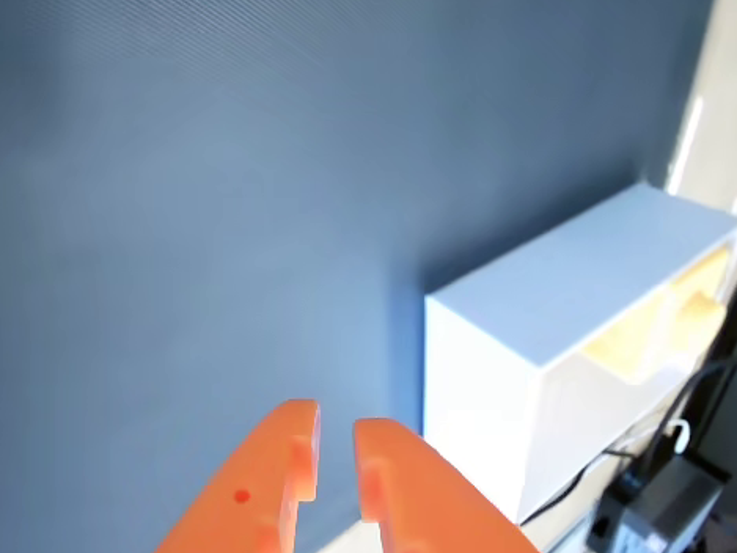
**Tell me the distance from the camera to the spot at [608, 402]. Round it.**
16 inches

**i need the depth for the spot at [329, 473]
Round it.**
11 inches

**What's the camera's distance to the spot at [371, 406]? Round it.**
11 inches

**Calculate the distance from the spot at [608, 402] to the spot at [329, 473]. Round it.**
8 inches

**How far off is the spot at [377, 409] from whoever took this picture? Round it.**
12 inches

